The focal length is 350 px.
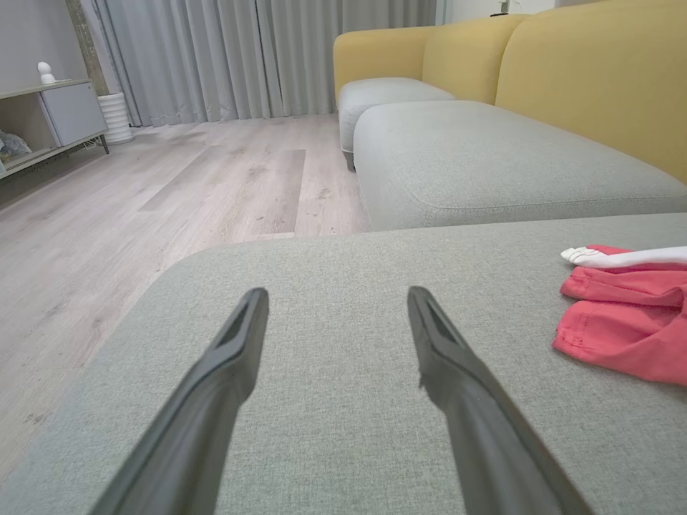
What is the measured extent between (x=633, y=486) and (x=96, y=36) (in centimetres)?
417.5

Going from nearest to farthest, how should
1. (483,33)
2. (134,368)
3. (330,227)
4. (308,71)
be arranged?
(134,368)
(330,227)
(483,33)
(308,71)

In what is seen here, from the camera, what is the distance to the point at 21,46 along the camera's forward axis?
213.5 cm

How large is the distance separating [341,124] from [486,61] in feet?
2.385

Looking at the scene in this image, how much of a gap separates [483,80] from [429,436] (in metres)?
1.742

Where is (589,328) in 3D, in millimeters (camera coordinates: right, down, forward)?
(184, 53, 258)

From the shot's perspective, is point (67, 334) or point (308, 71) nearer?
point (67, 334)

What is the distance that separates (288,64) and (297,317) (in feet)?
11.596

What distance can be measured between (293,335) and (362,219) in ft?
3.602

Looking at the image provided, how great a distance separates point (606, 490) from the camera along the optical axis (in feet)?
0.576

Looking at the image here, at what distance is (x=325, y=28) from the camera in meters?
3.177

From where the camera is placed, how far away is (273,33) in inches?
124.10

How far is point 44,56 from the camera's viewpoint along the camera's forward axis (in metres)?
2.313

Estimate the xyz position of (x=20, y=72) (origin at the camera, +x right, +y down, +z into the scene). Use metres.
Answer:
(-2.047, -1.179, 2.122)

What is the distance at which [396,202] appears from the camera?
28.53 inches

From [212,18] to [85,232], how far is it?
8.524ft

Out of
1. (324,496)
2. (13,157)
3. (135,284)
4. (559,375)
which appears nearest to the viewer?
(324,496)

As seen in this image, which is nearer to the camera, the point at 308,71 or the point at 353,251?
the point at 353,251

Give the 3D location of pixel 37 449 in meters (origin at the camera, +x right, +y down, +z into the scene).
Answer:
(-0.205, 0.129, 0.216)

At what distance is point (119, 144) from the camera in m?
2.752

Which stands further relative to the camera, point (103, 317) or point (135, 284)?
point (135, 284)

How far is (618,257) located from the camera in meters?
0.291

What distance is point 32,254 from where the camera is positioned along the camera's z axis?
1240 mm
